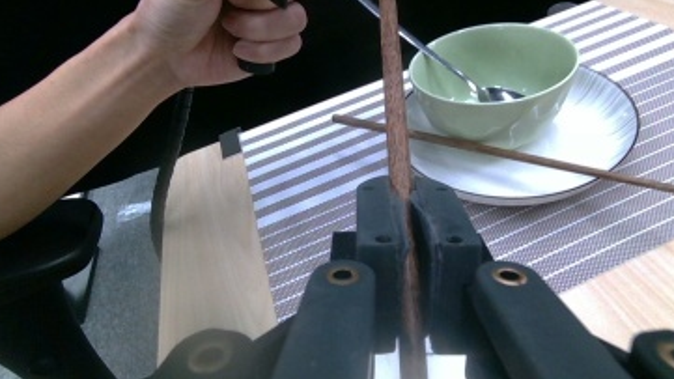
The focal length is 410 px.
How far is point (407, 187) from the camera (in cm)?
10.7
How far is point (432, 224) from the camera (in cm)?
8.4
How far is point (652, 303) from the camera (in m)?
0.223
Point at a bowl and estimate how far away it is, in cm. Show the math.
Pixel: (518, 56)
Edge pixels: (412, 63), (565, 96)
Span in pixels = √((565 - 412)² + (96 - 63)²) = 157 px
Physical span ≈ 12.0 cm
Depth = focal length · physical span / span in pixels = 410 · 12.0 / 157 = 31.3 cm
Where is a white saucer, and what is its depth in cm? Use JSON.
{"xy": [589, 137], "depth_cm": 31.3}
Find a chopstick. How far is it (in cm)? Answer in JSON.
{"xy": [458, 144], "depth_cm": 29.9}
